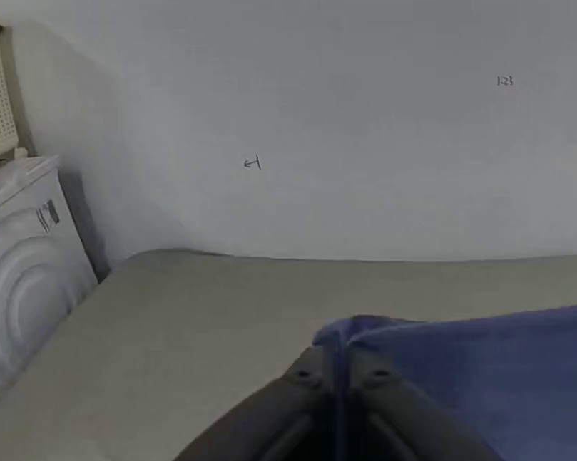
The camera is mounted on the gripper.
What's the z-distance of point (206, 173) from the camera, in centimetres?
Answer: roughly 112 cm
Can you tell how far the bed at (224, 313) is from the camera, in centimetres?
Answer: roughly 95 cm
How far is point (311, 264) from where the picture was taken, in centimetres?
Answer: roughly 110 cm
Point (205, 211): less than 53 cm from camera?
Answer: no
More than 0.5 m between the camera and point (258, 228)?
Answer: yes
